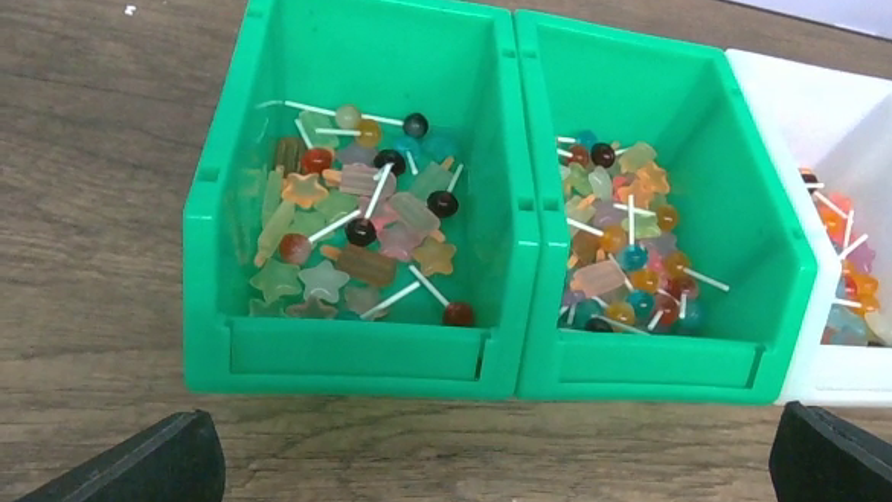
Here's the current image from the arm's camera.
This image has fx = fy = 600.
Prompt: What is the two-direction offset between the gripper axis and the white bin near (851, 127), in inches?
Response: Right by 8.7 in, down by 1.0 in

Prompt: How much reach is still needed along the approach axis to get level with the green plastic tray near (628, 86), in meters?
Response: 0.259 m

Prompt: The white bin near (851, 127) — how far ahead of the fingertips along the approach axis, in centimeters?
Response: 28.6 cm

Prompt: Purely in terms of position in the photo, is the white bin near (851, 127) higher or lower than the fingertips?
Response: Higher

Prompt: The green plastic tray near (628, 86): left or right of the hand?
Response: Right

